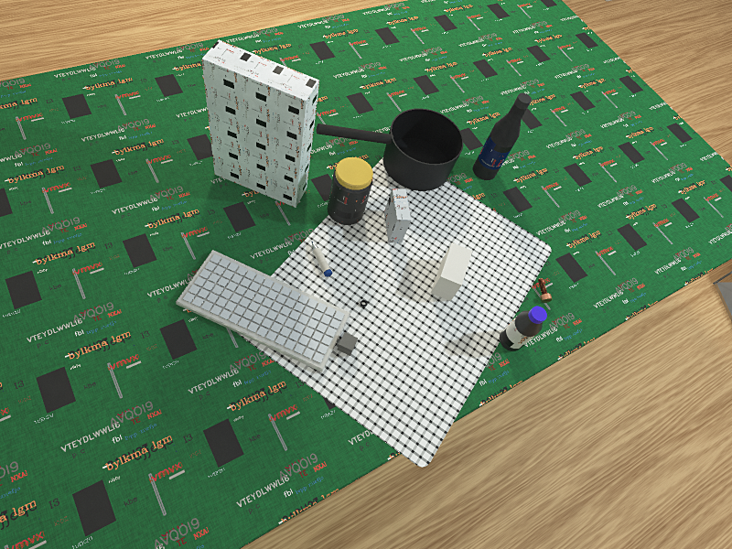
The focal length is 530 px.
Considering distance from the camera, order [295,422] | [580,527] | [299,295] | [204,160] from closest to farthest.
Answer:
[295,422], [299,295], [204,160], [580,527]

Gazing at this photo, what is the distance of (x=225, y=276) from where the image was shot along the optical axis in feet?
3.323

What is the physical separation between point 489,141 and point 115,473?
98.5 cm

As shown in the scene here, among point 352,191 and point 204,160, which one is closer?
point 352,191

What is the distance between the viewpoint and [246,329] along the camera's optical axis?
97.1cm

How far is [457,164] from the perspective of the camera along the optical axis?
4.230ft

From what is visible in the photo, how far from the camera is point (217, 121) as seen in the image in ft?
3.294

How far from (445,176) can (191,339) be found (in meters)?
0.655

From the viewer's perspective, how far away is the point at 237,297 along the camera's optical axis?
996 mm

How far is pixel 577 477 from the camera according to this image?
67.11 inches

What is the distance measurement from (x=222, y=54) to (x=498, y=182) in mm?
700

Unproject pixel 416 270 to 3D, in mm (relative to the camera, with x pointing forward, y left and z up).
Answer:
(1116, -108, 9)

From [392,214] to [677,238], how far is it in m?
0.738

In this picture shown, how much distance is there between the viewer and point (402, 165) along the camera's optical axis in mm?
1172

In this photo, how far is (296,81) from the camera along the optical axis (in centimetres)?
90.2

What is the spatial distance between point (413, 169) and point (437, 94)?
0.352 m

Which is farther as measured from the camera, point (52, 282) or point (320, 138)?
point (320, 138)

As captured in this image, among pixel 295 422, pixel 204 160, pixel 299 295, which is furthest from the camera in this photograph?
pixel 204 160

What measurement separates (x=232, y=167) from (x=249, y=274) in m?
0.245

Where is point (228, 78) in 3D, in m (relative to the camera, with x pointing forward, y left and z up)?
(0.904, 0.237, 0.337)

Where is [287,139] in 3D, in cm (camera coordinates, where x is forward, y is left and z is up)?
(97.6, 14.5, 25.0)

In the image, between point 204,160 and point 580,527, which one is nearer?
point 204,160

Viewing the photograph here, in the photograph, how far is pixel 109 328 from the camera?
0.942 m
